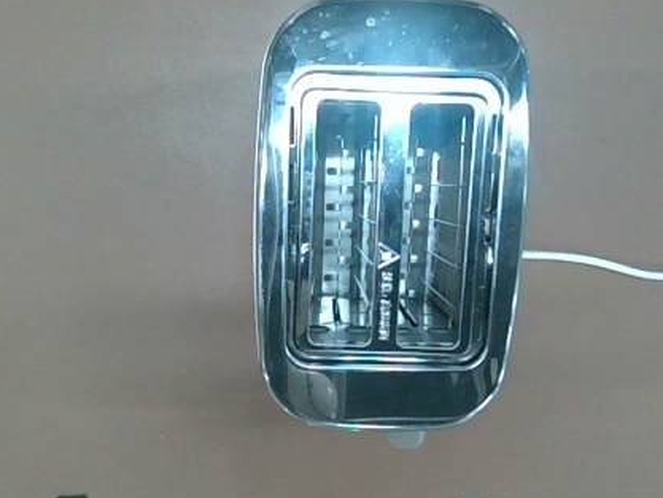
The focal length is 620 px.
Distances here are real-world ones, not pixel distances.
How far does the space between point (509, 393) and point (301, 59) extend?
367 mm

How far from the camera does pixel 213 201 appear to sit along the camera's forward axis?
534 mm

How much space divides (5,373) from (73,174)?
192 millimetres

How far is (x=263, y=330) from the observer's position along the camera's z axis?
36.2 centimetres

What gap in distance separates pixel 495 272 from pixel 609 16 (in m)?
0.298

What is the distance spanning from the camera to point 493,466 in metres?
0.566

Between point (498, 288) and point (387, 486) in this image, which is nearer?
point (498, 288)

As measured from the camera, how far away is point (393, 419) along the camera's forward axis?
0.365 metres

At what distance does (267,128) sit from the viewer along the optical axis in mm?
348

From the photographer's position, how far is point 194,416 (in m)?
0.553

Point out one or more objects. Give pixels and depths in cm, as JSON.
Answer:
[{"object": "chrome-topped toaster", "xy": [390, 280], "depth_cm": 35.9}]

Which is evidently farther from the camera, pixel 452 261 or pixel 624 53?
pixel 624 53

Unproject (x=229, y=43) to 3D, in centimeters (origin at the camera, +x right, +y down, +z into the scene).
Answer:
(-8.5, -17.0, 52.2)

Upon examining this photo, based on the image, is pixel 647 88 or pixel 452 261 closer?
pixel 452 261

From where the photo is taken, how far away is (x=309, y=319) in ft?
1.194

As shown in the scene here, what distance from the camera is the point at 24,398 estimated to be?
54.6cm

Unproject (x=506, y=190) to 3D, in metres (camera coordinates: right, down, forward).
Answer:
(0.099, -0.033, 0.356)

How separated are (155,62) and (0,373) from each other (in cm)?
30.9
